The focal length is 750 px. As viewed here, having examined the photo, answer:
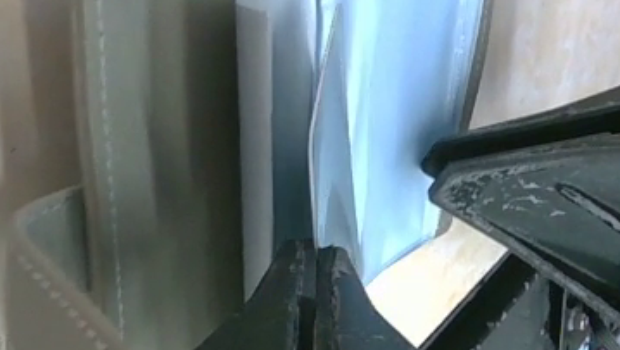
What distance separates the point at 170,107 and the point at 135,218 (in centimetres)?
2.3

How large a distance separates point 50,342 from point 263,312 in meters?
0.031

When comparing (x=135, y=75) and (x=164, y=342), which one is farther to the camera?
(x=164, y=342)

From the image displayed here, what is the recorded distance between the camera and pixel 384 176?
0.693 ft

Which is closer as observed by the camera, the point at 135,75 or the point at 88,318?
the point at 88,318

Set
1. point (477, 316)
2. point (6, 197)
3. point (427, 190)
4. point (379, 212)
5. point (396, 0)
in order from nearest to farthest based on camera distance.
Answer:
point (6, 197) < point (396, 0) < point (379, 212) < point (427, 190) < point (477, 316)

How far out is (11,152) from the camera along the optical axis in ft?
0.424

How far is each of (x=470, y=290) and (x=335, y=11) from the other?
0.186 m

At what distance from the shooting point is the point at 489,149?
0.226m

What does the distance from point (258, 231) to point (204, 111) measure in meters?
0.029

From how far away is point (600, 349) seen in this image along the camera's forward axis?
48.2 cm

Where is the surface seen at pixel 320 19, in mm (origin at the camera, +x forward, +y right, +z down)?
(168, 2, -35)

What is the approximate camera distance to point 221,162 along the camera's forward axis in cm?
16.4

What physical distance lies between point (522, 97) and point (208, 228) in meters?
0.181

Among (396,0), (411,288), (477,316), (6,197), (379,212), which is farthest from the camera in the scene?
(477,316)

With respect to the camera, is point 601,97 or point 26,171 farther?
point 601,97

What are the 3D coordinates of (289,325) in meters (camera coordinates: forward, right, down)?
(0.098, -0.003, 0.020)

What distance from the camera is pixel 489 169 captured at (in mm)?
209

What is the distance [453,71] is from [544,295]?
7.88 inches

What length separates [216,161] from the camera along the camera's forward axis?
0.533 ft

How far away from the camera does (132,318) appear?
0.151 m

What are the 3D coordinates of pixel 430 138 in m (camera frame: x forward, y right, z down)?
(0.228, 0.037, -0.011)

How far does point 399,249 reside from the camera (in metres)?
0.234
